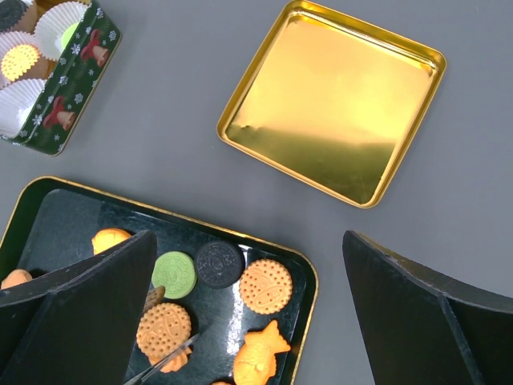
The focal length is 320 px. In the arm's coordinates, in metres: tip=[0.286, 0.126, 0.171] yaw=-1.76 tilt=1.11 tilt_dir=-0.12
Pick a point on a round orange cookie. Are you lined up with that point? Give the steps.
Round orange cookie: pixel (266, 281)
Where the gripper would land, going straight down: (272, 252)
Error right in the picture: about -0.005 m
Error up in the picture: about -0.025 m
Picture right, in the arm's axes = (cos(yaw), sin(yaw)) = (cos(-1.76), sin(-1.76)) = (-0.188, -0.982)
Picture up, in the arm's axes = (-sin(yaw), cos(yaw)) = (0.982, -0.188)
Move = error right * picture right + error up * picture up = -0.005 * (-0.188, -0.982) + (-0.025) * (0.982, -0.188) = (-0.024, 0.010) m
New position = tip + move = (0.286, 0.126) + (-0.024, 0.010) = (0.262, 0.136) m
Length of the move = sqrt((-0.024)^2 + 0.010^2) = 0.026 m
Lined up (within 0.02 m)? 0.026 >= 0.02, so no
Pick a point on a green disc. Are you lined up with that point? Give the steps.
Green disc: pixel (173, 272)
Where the gripper would land, going straight down: (272, 252)
Error right in the picture: about -0.093 m
Error up in the picture: about -0.018 m
Picture right, in the arm's axes = (cos(yaw), sin(yaw)) = (cos(-1.76), sin(-1.76)) = (-0.188, -0.982)
Picture up, in the arm's axes = (-sin(yaw), cos(yaw)) = (0.982, -0.188)
Move = error right * picture right + error up * picture up = -0.093 * (-0.188, -0.982) + (-0.018) * (0.982, -0.188) = (0.000, 0.095) m
New position = tip + move = (0.286, 0.126) + (0.000, 0.095) = (0.286, 0.221) m
Length of the move = sqrt(0.000^2 + 0.095^2) = 0.095 m
Lined up (within 0.02 m)? 0.095 >= 0.02, so no
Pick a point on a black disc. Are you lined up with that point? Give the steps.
Black disc: pixel (220, 264)
Where the gripper would land, going straight down: (272, 252)
Error right in the picture: about -0.048 m
Error up in the picture: about -0.010 m
Picture right, in the arm's axes = (cos(yaw), sin(yaw)) = (cos(-1.76), sin(-1.76)) = (-0.188, -0.982)
Picture up, in the arm's axes = (-sin(yaw), cos(yaw)) = (0.982, -0.188)
Move = error right * picture right + error up * picture up = -0.048 * (-0.188, -0.982) + (-0.010) * (0.982, -0.188) = (-0.001, 0.049) m
New position = tip + move = (0.286, 0.126) + (-0.001, 0.049) = (0.285, 0.175) m
Length of the move = sqrt((-0.001)^2 + 0.049^2) = 0.049 m
Lined up (within 0.02 m)? 0.049 >= 0.02, so no
